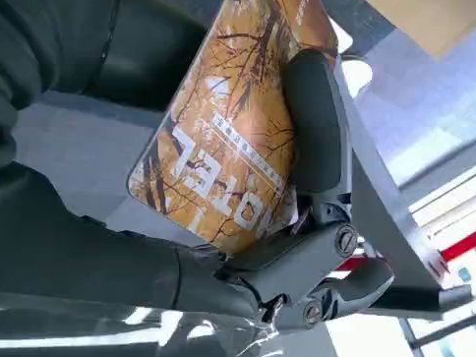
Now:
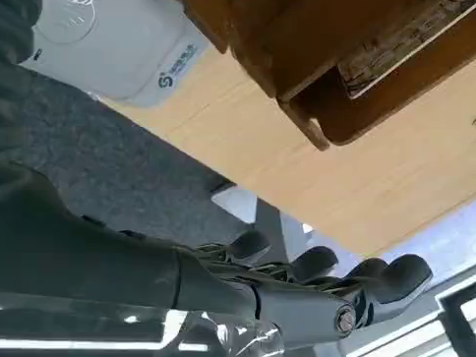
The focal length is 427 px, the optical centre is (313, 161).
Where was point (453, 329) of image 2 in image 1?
out of view
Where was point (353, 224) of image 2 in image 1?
[421, 5]
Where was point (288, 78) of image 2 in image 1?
out of view
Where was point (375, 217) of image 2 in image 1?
out of view
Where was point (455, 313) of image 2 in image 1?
out of view
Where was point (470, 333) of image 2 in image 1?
out of view
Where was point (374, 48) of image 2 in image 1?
out of view
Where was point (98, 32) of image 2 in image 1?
out of view
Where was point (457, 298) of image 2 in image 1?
out of view
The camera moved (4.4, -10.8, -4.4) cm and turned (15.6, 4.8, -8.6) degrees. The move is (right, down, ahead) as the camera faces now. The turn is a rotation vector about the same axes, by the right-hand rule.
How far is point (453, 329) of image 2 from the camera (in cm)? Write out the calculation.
Match in image 1: out of view, so can't triangulate
Depth ≈ 391.3 cm
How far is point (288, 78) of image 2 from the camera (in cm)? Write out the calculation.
Match in image 1: out of view, so can't triangulate
Depth ≈ 18.5 cm
